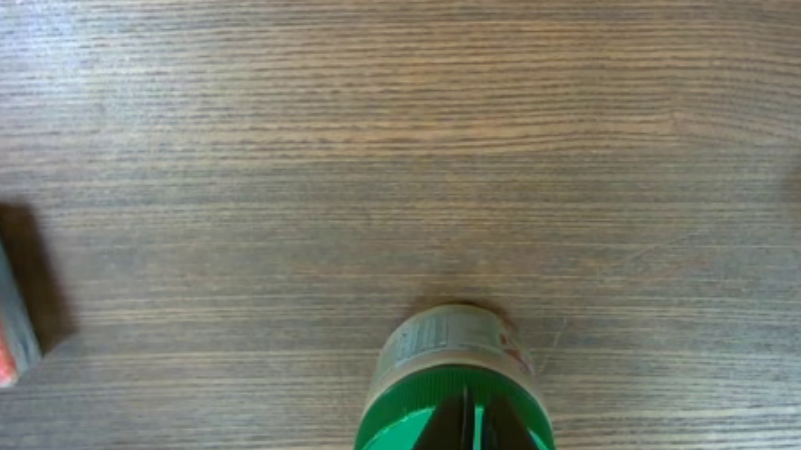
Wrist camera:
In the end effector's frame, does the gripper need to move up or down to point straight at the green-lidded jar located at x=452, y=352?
down
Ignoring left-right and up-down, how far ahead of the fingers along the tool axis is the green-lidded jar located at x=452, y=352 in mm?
87 mm
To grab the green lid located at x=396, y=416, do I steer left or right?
left
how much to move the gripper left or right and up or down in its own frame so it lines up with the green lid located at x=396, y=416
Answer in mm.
24 mm left / 56 mm down
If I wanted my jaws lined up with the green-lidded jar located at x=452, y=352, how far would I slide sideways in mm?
9 mm left
